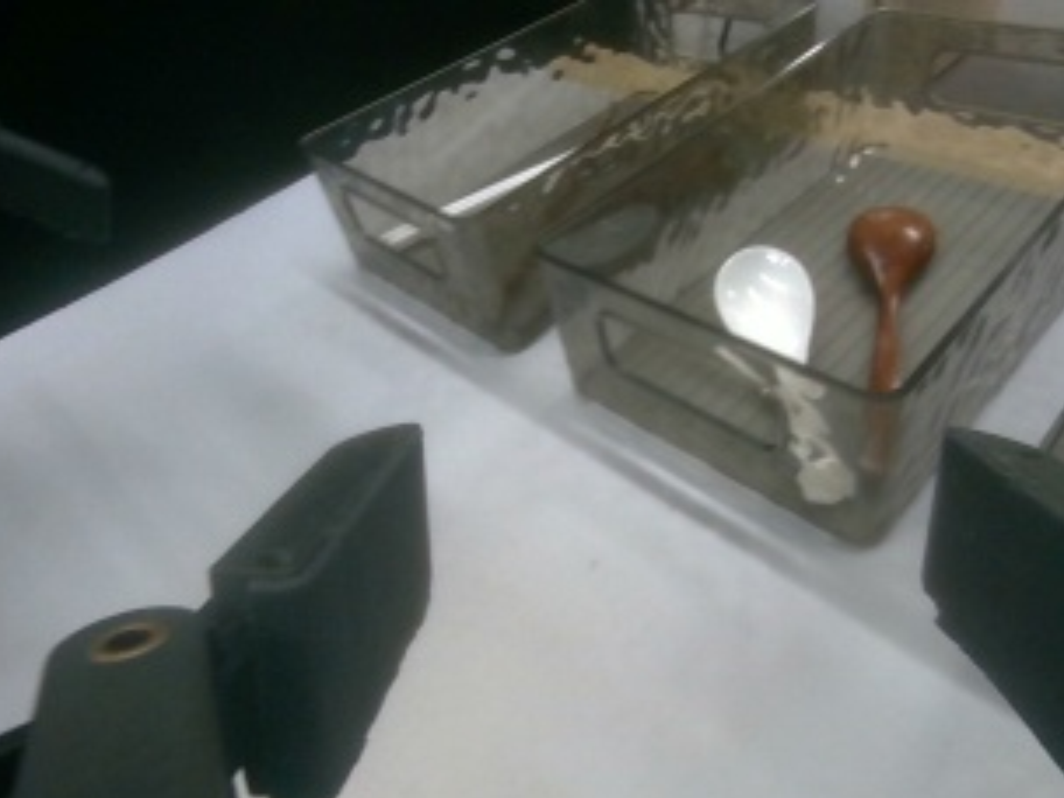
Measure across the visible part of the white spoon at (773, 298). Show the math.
Actual size: about 4.7 cm
Opposite edges: (715, 274), (812, 314)
Size in the image = sqrt((812 - 715)^2 + (314 - 274)^2) = 105 px
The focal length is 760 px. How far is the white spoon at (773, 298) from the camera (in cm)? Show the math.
Depth = focal length * actual size / size in the image = 760 * 4.7 / 105 = 34.0 cm
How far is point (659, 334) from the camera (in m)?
0.264
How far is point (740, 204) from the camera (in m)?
0.381
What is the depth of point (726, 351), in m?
0.243
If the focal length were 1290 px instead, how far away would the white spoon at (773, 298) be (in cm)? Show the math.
Depth = focal length * actual size / size in the image = 1290 * 4.7 / 105 = 57.7 cm
